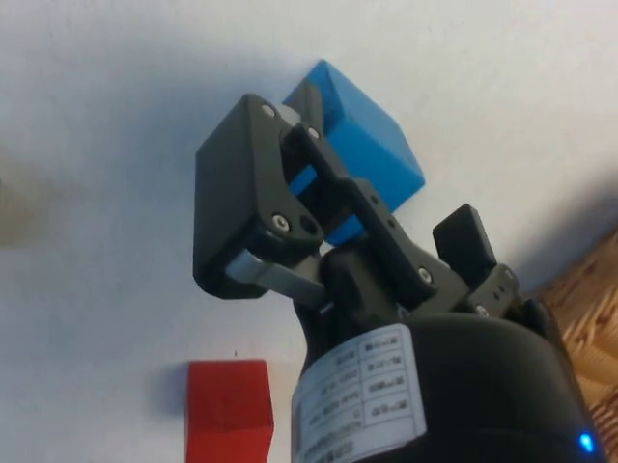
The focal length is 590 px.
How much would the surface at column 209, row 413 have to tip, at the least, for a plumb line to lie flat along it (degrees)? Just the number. 3
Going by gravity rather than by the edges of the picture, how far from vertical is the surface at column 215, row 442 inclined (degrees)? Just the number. 89
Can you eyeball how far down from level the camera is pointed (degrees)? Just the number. 50
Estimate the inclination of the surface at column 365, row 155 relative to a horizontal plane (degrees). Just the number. 6
